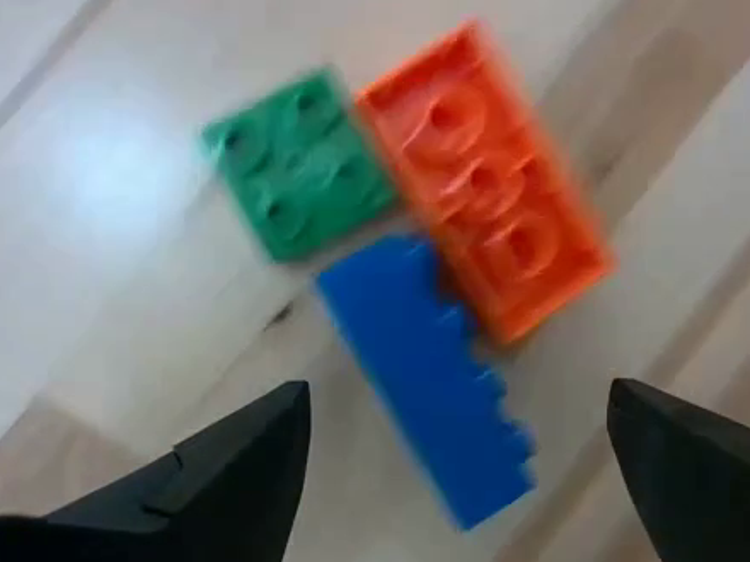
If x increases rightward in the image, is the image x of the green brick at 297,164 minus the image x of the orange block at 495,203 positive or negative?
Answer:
negative
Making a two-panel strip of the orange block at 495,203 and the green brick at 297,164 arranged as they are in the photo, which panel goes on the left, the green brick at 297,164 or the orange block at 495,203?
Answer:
the green brick
